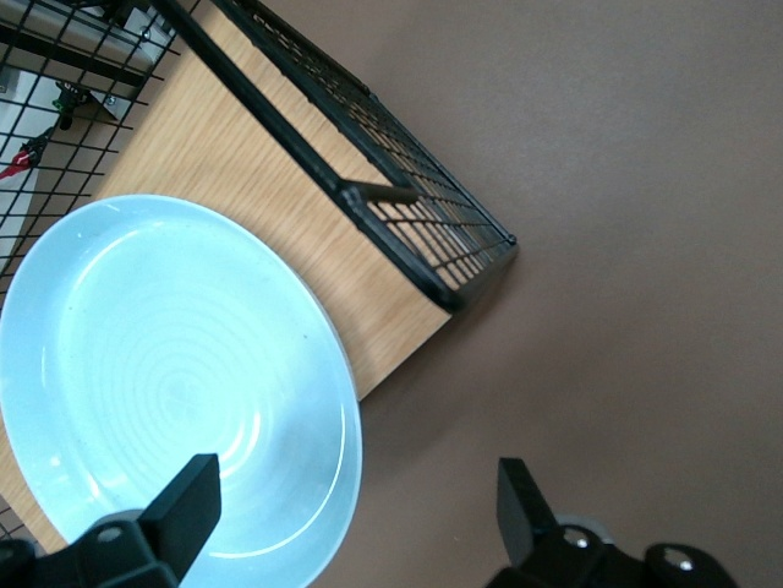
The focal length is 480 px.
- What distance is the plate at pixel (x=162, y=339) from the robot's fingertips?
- I'd put it at 11.6 centimetres.
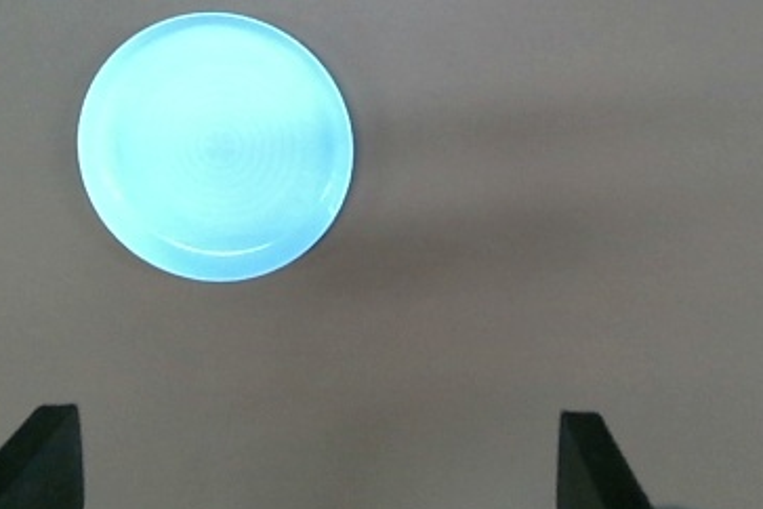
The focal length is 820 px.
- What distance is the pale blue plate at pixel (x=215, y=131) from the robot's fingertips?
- I'd put it at 41.2 centimetres.
